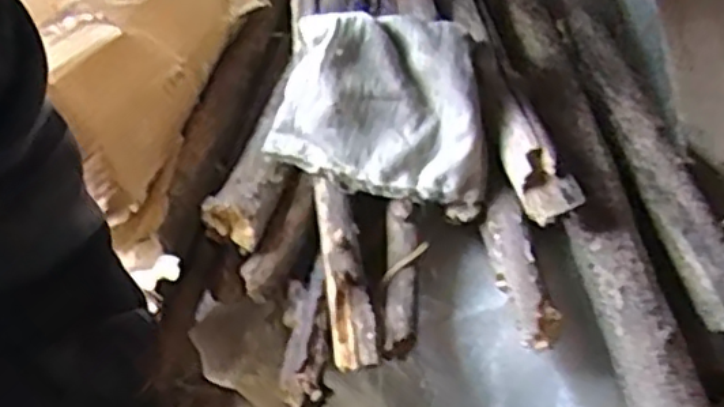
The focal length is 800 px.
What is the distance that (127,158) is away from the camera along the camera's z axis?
60.1 centimetres

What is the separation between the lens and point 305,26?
2.162 feet

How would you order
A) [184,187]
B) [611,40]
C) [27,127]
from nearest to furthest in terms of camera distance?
[27,127] → [184,187] → [611,40]

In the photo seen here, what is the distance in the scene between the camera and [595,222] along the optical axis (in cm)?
65.4

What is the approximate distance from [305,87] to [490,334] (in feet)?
0.807

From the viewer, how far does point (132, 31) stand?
2.176 feet

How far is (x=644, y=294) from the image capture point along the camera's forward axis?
61.6 centimetres

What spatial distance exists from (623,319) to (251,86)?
0.410m

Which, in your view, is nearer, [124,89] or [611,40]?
[124,89]

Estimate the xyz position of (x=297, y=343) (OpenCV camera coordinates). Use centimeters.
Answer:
(-4.8, 10.4, 59.9)

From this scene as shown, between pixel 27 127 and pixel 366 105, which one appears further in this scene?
pixel 366 105

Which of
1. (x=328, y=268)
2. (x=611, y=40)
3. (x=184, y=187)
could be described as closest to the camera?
(x=328, y=268)

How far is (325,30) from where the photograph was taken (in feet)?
2.093

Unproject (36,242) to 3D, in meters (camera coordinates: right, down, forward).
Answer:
(-0.159, 0.019, 0.389)

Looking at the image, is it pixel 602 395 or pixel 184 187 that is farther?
pixel 184 187

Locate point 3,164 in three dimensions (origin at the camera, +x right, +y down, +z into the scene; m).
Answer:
(-0.170, -0.019, 0.378)

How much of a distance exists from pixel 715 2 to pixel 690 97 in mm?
103

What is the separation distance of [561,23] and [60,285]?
1.766ft

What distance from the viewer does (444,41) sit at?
640 millimetres

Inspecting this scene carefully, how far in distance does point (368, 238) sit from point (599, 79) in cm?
26.5

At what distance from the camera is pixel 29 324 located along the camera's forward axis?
0.381m

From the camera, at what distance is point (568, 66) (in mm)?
732

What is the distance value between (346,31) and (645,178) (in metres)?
0.281
